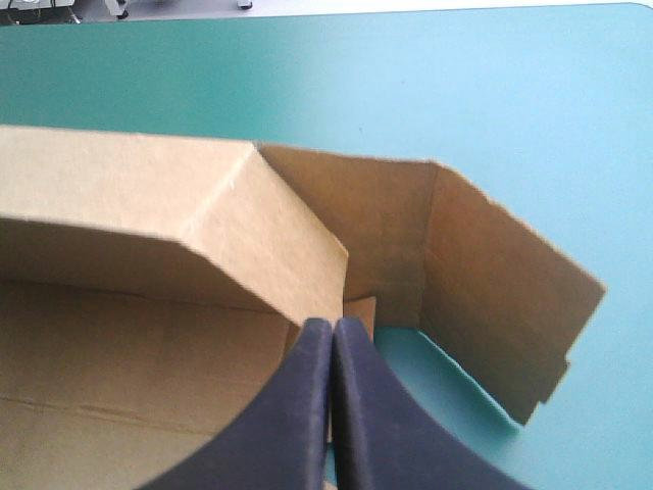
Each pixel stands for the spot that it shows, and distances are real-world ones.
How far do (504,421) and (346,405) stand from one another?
30.8 cm

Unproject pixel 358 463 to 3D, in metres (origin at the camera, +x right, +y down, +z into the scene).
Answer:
(0.004, 0.031, 0.065)

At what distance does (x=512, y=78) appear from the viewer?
0.54 metres

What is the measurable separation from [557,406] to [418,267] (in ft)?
0.46

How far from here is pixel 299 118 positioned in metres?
0.54

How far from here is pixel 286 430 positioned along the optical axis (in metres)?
0.07

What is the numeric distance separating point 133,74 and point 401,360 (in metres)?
0.47

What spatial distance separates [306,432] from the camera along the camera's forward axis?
73mm

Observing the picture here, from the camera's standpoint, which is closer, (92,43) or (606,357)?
(606,357)

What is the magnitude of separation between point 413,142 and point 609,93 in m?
0.21

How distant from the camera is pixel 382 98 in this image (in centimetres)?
54.2

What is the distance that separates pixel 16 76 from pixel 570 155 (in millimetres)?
646

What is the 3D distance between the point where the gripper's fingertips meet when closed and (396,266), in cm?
21.7

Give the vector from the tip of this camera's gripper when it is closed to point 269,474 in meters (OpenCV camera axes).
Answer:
(-0.008, -0.002, -0.061)

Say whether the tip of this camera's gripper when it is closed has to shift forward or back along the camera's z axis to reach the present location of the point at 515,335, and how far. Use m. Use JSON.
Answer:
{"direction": "forward", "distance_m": 0.171}

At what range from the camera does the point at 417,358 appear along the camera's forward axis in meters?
0.38

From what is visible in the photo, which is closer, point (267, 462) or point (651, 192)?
point (267, 462)

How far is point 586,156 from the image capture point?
1.548 ft

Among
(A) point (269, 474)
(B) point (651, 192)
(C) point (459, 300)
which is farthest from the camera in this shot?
(B) point (651, 192)

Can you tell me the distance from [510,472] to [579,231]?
205mm

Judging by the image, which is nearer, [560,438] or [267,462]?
[267,462]

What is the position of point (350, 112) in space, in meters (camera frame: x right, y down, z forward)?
(0.026, -0.115, 0.534)

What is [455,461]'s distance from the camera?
66 mm

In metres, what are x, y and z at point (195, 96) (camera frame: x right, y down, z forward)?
(-0.148, -0.142, 0.577)

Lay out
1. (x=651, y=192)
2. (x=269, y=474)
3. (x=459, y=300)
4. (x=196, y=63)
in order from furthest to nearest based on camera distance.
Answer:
(x=196, y=63), (x=651, y=192), (x=459, y=300), (x=269, y=474)

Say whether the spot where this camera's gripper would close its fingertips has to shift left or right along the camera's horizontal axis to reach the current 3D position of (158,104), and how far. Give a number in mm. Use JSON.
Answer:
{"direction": "left", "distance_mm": 190}

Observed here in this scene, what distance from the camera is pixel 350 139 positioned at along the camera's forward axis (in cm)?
51.1
